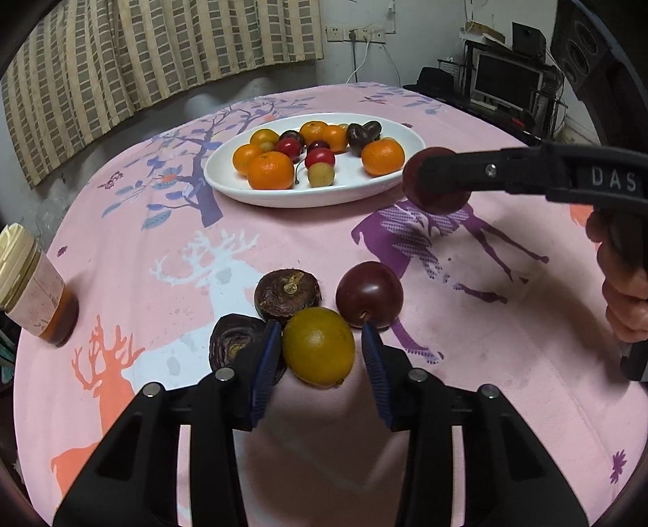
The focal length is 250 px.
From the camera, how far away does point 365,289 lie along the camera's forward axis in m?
0.127

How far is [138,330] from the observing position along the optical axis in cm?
14.9

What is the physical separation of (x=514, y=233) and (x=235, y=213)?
0.899ft

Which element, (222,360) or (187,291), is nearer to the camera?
(222,360)

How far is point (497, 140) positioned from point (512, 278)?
1.087ft

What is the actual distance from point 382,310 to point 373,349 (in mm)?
34

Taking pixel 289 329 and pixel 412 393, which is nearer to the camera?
pixel 412 393

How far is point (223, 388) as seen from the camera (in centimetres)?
6.9

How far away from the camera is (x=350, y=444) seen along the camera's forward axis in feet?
0.334

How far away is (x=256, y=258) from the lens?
18.7 cm

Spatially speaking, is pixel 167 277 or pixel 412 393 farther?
pixel 167 277

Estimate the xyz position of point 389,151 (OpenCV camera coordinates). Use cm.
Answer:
(6.6, -11.0, 21.4)

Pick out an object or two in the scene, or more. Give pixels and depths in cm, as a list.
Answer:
- tablecloth (506, 324): 13.3 cm
- yellow-green fruit (318, 345): 10.8 cm

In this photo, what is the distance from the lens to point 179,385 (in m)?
0.124

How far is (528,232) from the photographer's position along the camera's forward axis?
184 millimetres

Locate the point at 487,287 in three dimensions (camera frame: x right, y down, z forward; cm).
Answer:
(12.4, 1.5, 15.5)

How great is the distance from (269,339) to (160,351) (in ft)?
0.329

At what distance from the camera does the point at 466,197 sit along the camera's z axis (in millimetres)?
117
